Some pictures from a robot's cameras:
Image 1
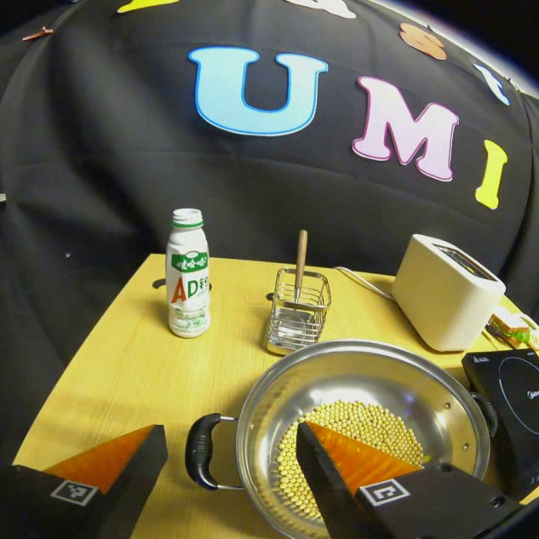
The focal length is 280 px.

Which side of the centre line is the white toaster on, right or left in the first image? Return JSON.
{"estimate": "right"}

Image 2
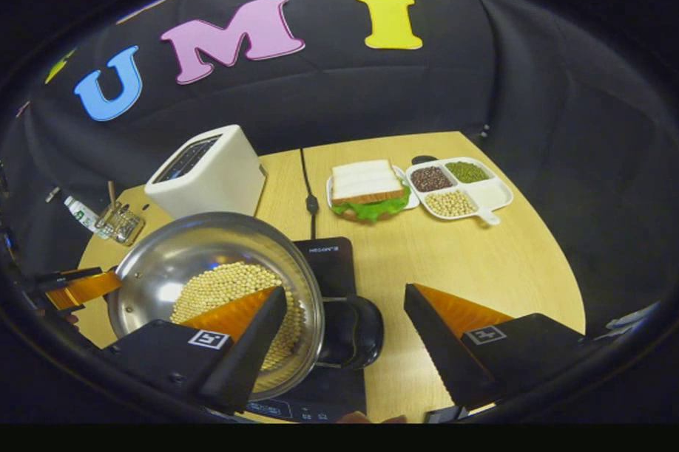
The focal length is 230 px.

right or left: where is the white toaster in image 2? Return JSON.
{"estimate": "left"}

